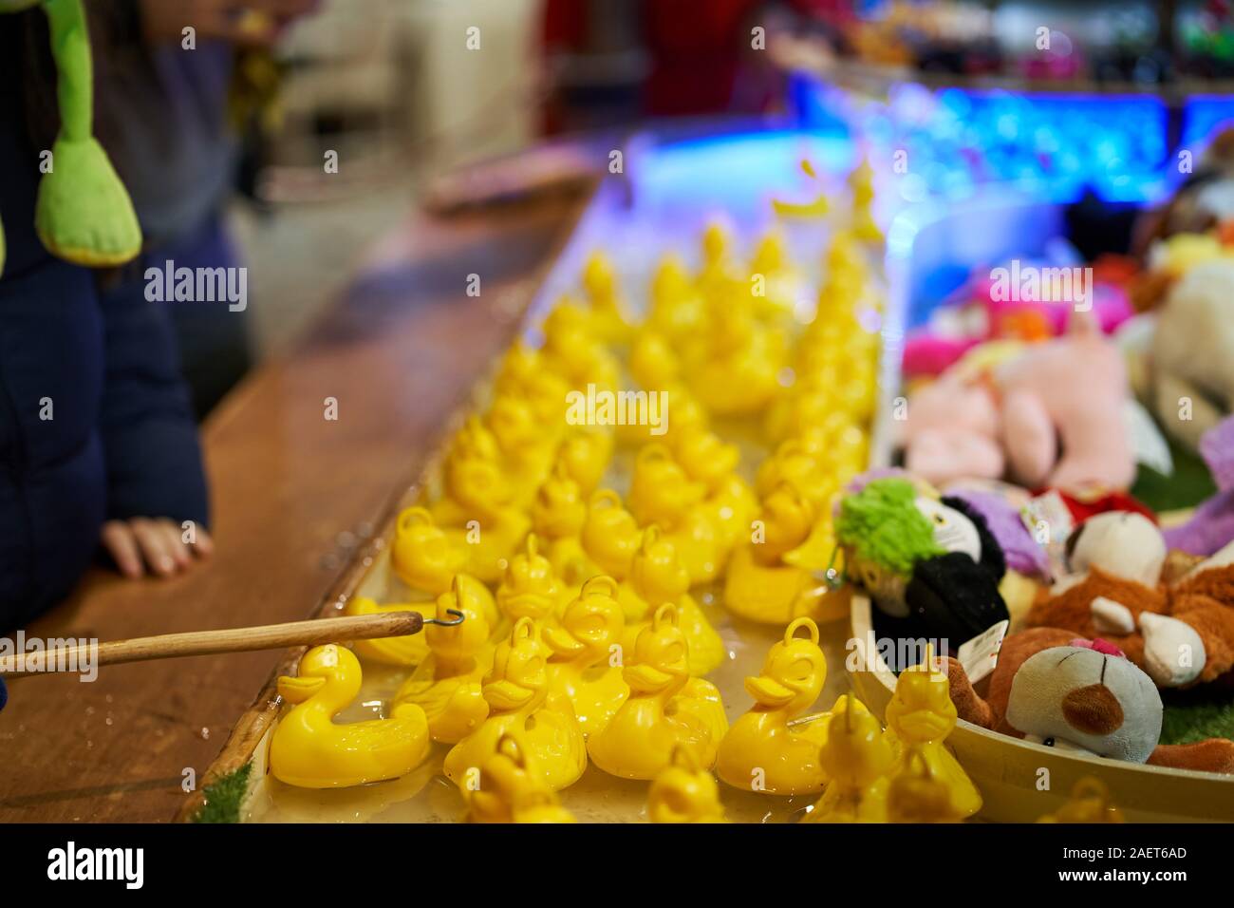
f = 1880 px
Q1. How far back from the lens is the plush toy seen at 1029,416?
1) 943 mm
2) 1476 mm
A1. 2

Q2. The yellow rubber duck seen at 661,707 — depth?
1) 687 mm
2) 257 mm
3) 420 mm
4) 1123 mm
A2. 4

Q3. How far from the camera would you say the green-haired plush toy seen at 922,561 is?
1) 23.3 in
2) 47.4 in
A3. 2

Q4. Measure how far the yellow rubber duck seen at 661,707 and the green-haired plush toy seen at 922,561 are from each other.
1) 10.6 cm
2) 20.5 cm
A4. 2

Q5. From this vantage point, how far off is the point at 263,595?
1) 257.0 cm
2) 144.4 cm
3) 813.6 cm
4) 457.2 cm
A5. 2

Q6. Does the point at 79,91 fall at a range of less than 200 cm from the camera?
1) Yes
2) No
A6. 1

